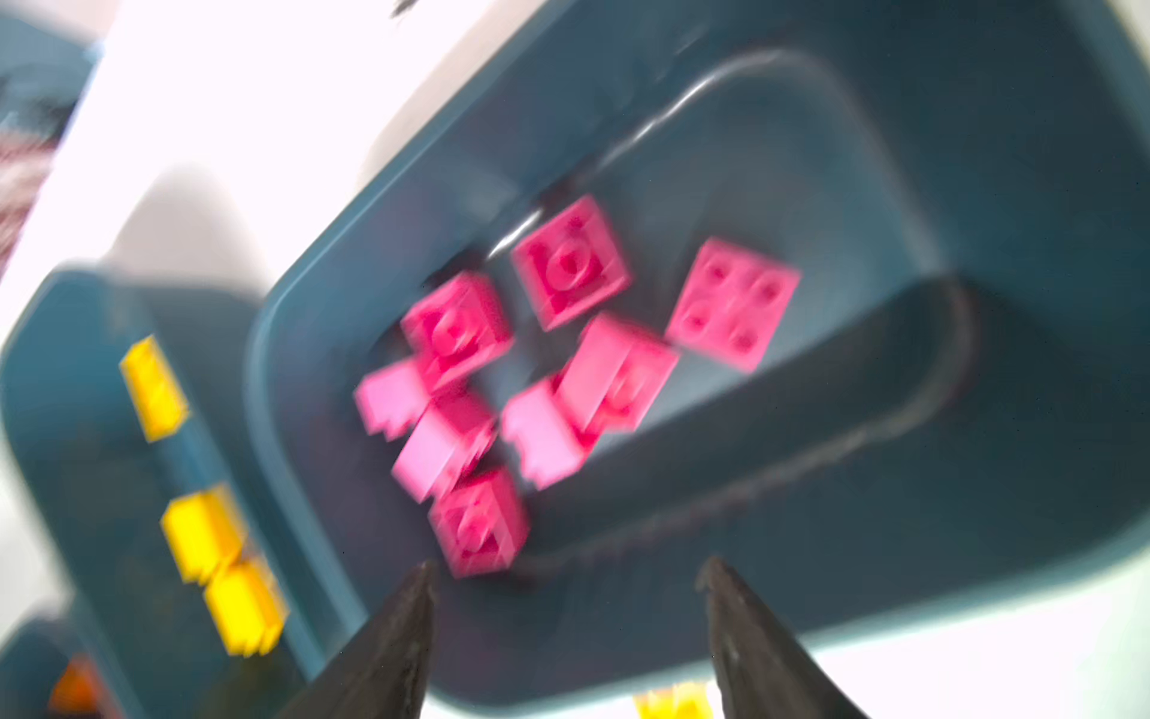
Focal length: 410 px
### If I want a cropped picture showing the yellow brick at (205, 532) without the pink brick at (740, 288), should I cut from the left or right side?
right

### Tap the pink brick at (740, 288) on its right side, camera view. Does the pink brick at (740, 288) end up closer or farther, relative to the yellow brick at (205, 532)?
closer

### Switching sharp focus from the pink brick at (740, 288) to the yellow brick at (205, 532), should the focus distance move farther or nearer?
farther

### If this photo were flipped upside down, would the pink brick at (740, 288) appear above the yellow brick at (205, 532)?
no

